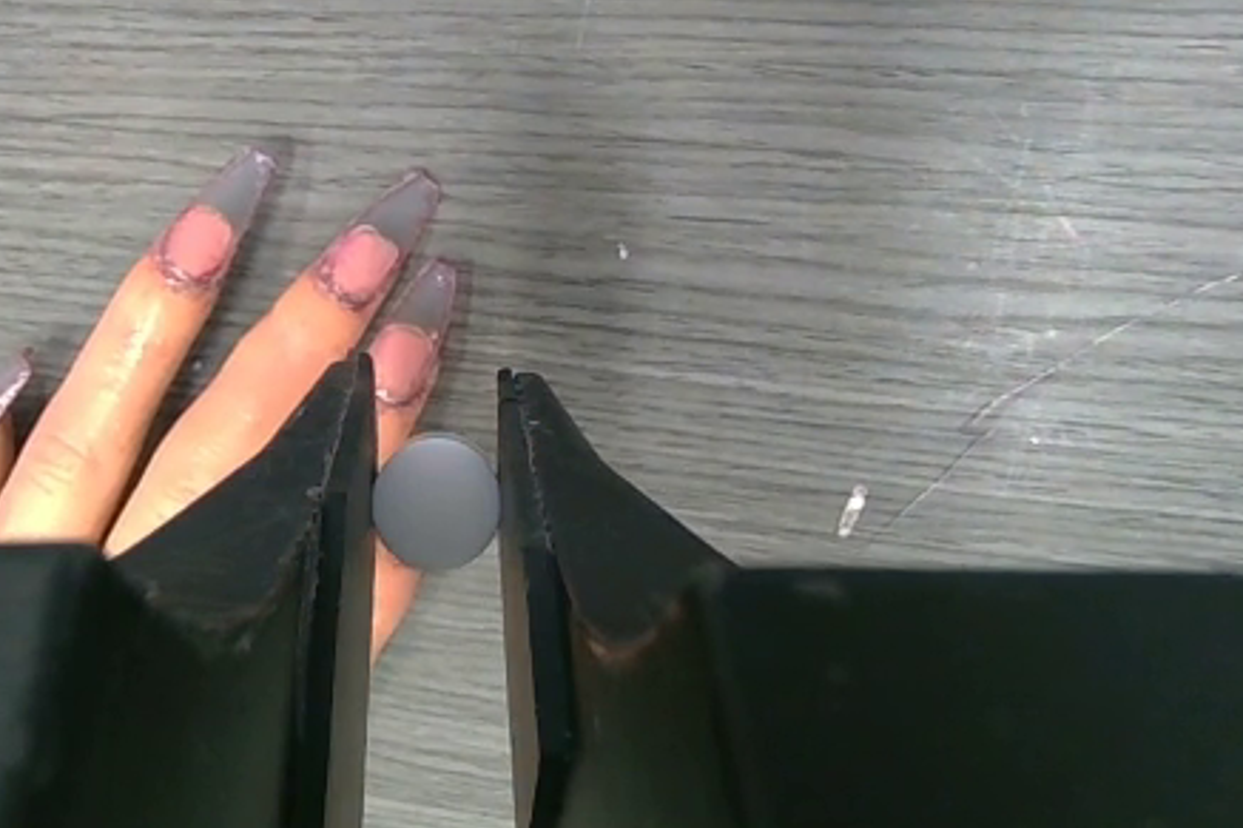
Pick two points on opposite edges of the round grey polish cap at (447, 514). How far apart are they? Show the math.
Physical size ≈ 1.3 cm
Opposite edges: (391, 458), (482, 549)
Apparent size = √((482 - 391)² + (549 - 458)²) = 129 px
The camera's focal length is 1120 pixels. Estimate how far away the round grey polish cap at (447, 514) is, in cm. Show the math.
Distance = focal length · physical size / apparent size = 1120 · 1.3 / 129 = 11.3 cm
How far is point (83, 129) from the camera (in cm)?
18.8
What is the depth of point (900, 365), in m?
0.167
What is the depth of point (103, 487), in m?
0.176
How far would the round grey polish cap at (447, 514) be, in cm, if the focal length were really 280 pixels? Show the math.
Distance = focal length · physical size / apparent size = 280 · 1.3 / 129 = 2.8 cm
